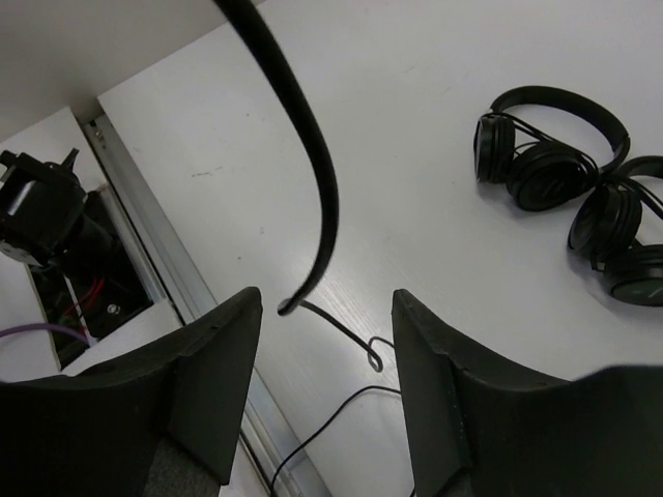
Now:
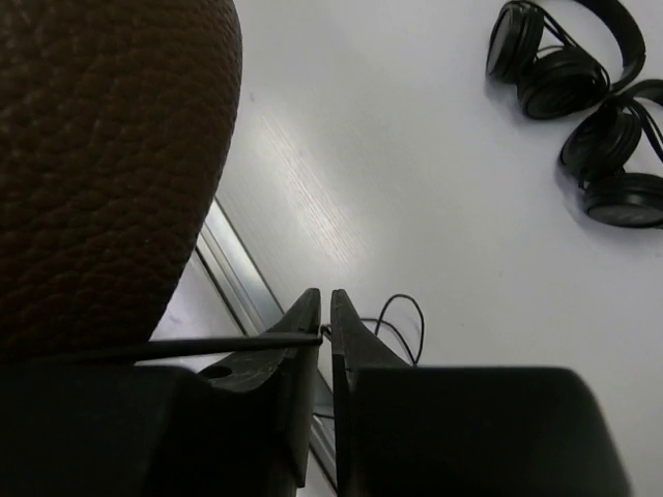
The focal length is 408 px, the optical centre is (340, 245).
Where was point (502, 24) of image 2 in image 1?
[478, 135]
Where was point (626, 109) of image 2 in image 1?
[620, 186]
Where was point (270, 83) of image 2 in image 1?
[278, 216]
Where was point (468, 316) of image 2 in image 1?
hidden
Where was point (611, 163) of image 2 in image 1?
[619, 239]
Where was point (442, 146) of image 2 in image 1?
[445, 249]
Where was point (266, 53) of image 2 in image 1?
[274, 192]
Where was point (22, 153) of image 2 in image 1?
moved
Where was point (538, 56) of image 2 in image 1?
[516, 154]
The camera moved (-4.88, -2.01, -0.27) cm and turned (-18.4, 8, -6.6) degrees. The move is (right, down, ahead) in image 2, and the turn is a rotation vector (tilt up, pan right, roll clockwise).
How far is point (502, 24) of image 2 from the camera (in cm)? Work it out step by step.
Same point in image 1: (478, 135)
Lens distortion: small
Without the rotation = (478, 135) rotated by (18.4, -8, 6.6) degrees = (453, 0)
Shift in x = 453 - 502 = -49 px
Pixels from centre = 453 - 340 = 113 px
Depth = (focal length * move right - pixels from centre * move ahead) / shift = (408 * (-4.88) - 113 * (-0.27)) / (-49) = (-1991.04 - (-30.51)) / (-49) = -1960.53 / (-49) = 40.0 cm
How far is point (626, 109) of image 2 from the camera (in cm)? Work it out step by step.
Same point in image 1: (620, 186)
Lens distortion: small
Without the rotation = (620, 186) rotated by (18.4, -8, 6.6) degrees = (575, 84)
Shift in x = 575 - 626 = -51 px
Pixels from centre = 575 - 340 = 235 px
Depth = (focal length * move right - pixels from centre * move ahead) / shift = (408 * (-4.88) - 235 * (-0.27)) / (-51) = (-1991.04 - (-63.45)) / (-51) = -1927.59 / (-51) = 37.8 cm
